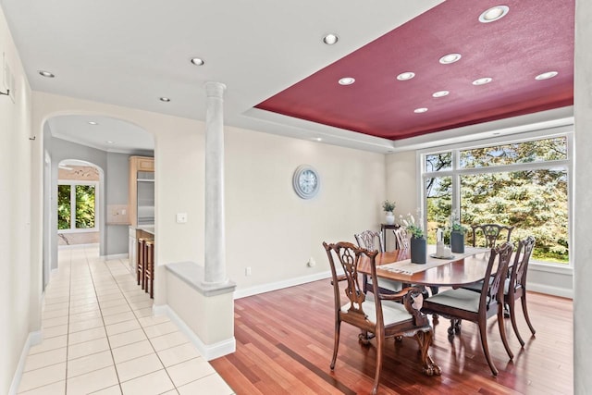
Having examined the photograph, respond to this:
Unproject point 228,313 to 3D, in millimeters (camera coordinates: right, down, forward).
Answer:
(-627, 1081, 2842)

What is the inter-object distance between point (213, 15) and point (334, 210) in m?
4.17

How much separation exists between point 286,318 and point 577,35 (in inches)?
137

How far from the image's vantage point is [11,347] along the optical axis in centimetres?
216

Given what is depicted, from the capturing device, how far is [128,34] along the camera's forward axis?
206 cm

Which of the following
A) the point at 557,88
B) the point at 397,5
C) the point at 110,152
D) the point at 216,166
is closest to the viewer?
the point at 397,5

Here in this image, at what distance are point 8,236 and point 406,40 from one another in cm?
323

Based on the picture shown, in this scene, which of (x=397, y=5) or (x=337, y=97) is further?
(x=337, y=97)

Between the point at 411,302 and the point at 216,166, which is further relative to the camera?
the point at 216,166

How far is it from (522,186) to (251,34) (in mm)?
4818

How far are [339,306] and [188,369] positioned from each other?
1355mm

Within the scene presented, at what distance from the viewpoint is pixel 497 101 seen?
3885 mm

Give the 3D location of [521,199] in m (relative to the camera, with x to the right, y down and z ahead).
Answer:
(3.55, 0.03, 4.80)

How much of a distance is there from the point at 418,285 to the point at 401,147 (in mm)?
3995

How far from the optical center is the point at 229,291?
9.34 feet

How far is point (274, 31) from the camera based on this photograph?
2.04 metres

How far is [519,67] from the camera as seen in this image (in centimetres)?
294

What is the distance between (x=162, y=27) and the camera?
199 centimetres

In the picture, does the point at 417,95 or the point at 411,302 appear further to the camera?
the point at 417,95

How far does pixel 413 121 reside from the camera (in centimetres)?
485

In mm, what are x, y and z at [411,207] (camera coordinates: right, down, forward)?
(2317, 205, 6117)

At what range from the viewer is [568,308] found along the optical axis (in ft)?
12.4

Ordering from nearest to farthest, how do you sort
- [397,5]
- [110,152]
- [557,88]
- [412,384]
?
[397,5], [412,384], [557,88], [110,152]
